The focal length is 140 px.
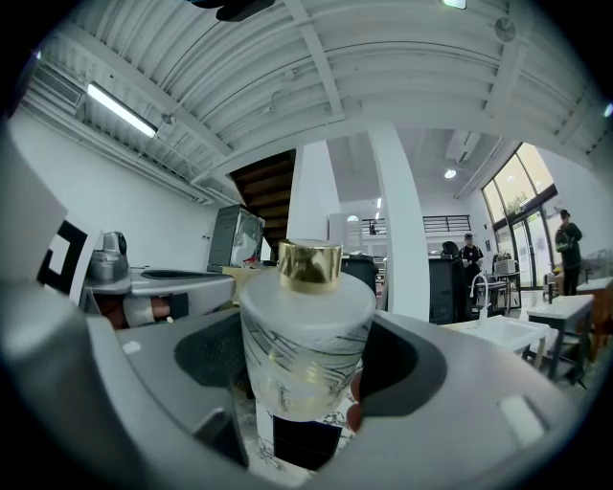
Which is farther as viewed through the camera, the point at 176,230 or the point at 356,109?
the point at 176,230

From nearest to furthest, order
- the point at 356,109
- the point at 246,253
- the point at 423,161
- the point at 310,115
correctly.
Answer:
1. the point at 356,109
2. the point at 310,115
3. the point at 246,253
4. the point at 423,161

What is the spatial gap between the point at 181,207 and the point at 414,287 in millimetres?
3930

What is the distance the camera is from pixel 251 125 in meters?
1.498

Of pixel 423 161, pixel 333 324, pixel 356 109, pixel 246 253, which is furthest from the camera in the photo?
pixel 423 161

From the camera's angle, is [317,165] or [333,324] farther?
[317,165]

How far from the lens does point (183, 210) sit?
102.22 inches

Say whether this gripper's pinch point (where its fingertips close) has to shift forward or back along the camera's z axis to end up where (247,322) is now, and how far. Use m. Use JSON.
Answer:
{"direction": "back", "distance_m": 0.049}

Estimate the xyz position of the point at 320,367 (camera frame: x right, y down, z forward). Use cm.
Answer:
(0.6, 5.3, 5.0)

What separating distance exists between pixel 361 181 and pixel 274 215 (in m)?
4.641

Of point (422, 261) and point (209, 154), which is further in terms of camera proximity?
point (209, 154)

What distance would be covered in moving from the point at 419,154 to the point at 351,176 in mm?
2683

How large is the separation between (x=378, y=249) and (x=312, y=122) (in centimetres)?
495.2

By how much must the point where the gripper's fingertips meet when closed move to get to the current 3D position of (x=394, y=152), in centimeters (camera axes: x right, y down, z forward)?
(66.5, -72.6, 79.5)

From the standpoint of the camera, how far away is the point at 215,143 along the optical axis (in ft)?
5.255

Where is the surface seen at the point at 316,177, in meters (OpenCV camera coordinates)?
(0.138, -0.908, 1.955)

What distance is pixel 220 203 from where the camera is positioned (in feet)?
10.765

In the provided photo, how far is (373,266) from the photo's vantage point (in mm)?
1149

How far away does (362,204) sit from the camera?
6.242m

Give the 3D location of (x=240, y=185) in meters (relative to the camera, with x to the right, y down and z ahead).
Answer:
(-1.187, -1.024, 2.407)

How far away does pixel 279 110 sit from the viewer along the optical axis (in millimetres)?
1315

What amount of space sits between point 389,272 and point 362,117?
146.7 cm

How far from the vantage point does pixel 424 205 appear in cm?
459.0

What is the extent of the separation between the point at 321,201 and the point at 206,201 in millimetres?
2580

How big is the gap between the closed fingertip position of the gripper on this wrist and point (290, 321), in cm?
6.0

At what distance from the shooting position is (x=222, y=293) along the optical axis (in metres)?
0.114

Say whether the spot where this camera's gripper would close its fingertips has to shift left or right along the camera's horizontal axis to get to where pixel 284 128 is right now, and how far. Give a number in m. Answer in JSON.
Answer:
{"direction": "left", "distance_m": 0.247}
